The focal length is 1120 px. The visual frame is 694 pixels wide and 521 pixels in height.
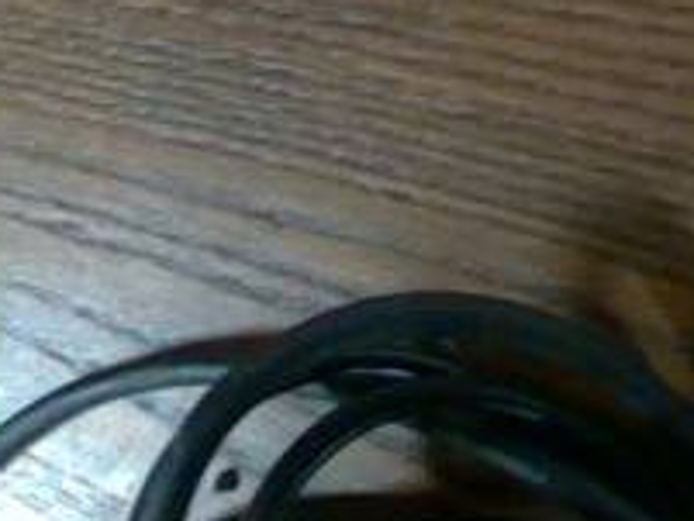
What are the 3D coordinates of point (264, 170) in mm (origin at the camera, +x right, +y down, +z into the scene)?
(-9, -10, 122)

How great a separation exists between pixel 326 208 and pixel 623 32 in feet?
0.113

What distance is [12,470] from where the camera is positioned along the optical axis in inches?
5.77

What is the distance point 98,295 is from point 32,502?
0.032 meters

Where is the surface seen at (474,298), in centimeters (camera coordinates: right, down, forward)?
(1.2, 0.4, 10.9)

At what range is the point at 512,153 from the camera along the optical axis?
0.110 m

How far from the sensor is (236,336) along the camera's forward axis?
127 millimetres

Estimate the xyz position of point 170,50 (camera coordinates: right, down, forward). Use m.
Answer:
(-0.020, -0.024, 0.126)

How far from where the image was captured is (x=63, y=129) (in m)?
0.135

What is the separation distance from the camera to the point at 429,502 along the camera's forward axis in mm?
115

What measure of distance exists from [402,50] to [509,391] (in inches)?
1.39

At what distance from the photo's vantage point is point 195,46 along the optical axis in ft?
0.408

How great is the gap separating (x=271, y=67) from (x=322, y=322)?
28mm

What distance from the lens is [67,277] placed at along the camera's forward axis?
13.7 centimetres

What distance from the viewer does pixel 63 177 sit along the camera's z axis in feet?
0.445

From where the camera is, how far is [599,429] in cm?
10.4
